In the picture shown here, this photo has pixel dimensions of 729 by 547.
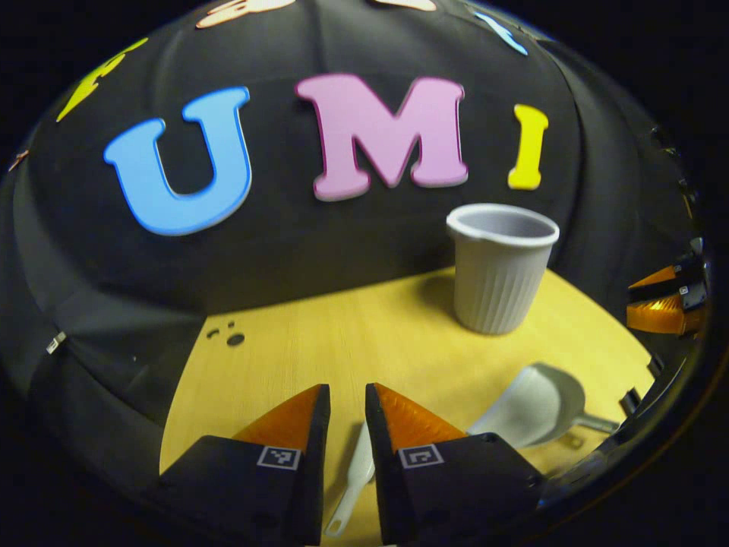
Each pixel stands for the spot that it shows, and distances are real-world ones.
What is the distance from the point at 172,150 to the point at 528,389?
794 millimetres

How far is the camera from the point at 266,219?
0.42 m

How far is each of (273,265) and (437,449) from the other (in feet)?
1.63

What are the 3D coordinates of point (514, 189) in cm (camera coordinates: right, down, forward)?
(40.2, -24.9, 51.9)

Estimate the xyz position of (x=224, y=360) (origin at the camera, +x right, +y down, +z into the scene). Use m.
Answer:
(-0.337, 0.243, 0.487)

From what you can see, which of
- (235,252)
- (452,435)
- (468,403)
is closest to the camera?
(452,435)

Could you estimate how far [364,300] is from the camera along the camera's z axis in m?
0.65

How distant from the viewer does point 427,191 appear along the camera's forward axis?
484mm

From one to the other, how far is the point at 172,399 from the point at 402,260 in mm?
734

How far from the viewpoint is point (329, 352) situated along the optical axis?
1.631 feet

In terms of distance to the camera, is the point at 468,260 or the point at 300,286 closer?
the point at 468,260

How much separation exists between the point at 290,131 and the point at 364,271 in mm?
395

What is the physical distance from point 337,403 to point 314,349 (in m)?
0.16

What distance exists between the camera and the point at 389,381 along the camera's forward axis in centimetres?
41.1

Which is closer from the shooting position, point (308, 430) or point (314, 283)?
point (308, 430)

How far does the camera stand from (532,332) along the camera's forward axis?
44.3 centimetres

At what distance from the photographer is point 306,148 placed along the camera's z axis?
14.20 inches

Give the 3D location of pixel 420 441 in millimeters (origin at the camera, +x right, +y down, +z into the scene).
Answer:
(25, 78, 76)

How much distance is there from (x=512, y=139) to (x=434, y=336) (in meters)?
0.57

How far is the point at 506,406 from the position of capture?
1.005ft

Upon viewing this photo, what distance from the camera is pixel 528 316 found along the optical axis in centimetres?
48.8

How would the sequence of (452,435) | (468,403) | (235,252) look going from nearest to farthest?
(452,435) < (468,403) < (235,252)

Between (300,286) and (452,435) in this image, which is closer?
(452,435)
